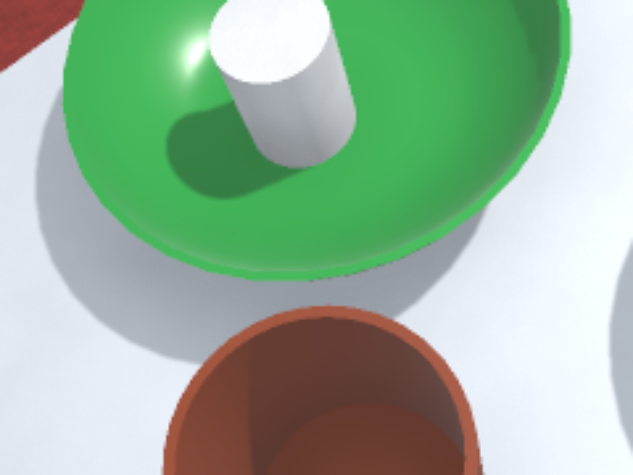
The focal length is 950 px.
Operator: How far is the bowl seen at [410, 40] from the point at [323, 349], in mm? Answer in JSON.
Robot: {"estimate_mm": 147}
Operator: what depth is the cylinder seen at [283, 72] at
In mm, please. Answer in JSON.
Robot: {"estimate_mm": 293}
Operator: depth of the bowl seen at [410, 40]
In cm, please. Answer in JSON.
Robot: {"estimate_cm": 35.2}
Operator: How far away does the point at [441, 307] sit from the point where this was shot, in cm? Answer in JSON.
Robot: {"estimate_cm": 30.9}
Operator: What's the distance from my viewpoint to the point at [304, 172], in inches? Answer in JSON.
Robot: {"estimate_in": 13.3}
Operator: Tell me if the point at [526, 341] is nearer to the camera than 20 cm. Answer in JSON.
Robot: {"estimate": false}
